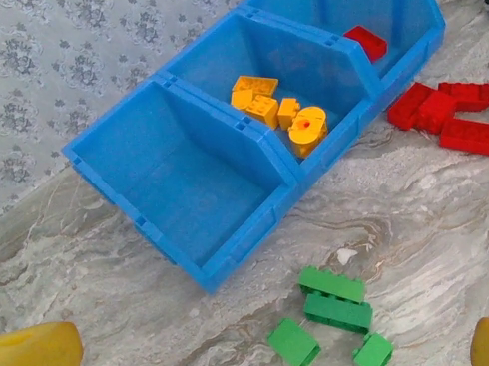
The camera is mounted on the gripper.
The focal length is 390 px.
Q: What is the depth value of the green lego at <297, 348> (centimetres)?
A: 36.1cm
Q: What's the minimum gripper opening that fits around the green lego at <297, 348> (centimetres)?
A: 4.4cm
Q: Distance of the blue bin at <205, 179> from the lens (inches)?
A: 21.0in
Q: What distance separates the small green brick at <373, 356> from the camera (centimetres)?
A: 32.9cm
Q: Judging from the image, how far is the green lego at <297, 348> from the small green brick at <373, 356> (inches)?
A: 2.7in
